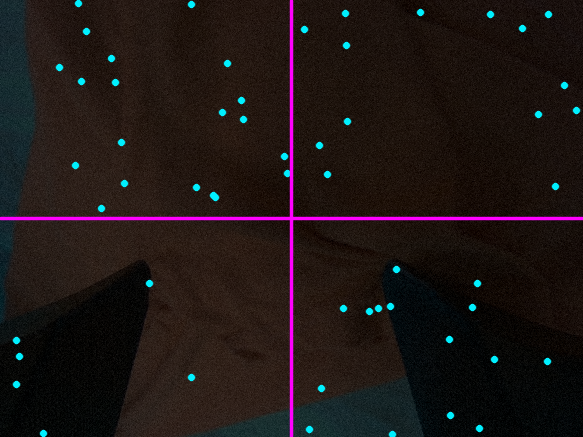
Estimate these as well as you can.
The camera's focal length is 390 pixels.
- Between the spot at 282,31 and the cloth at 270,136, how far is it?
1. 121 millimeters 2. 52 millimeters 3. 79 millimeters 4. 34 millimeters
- 4
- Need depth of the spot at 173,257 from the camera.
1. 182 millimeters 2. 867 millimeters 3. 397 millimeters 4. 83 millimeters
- 1
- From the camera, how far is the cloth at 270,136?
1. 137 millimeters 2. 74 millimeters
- 1
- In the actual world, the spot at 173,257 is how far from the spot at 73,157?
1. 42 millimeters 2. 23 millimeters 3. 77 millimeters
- 3
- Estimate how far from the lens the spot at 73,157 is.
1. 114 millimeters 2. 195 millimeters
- 2
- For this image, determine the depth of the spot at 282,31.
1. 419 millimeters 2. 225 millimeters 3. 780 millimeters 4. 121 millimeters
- 4
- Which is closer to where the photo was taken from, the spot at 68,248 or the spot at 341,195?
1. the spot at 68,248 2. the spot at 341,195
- 2
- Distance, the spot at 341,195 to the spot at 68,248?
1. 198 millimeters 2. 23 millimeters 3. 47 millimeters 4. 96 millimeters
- 1
